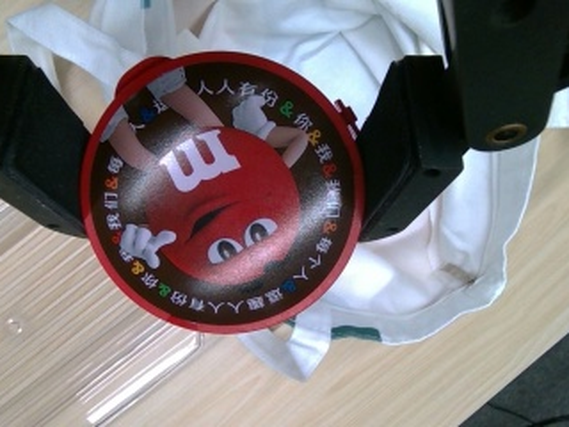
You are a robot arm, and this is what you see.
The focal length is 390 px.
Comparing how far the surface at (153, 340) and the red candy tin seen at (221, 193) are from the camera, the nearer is the red candy tin seen at (221, 193).
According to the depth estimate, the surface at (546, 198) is 0.361 m from the camera.
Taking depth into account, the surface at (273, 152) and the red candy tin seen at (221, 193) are 0.015 m apart.
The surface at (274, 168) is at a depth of 0.088 m.
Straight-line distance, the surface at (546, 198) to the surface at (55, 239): 0.414 m.
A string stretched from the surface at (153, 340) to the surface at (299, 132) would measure 0.269 m.
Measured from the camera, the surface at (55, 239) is 0.277 m away.
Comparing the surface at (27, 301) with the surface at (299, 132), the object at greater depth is the surface at (27, 301).
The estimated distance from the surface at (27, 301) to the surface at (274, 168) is 0.283 m.
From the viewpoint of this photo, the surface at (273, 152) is 0.088 m away.
